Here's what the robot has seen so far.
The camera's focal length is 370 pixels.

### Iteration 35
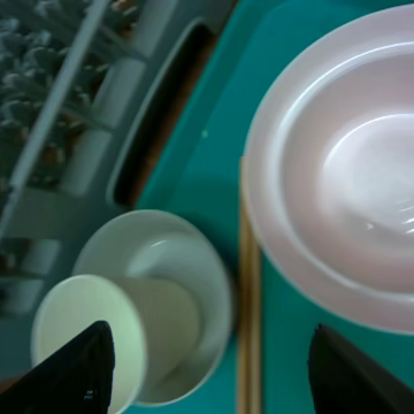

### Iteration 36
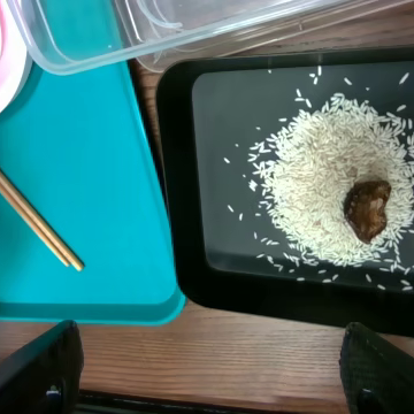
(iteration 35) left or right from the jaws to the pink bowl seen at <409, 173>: right
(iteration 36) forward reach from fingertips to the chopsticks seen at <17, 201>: 10 inches
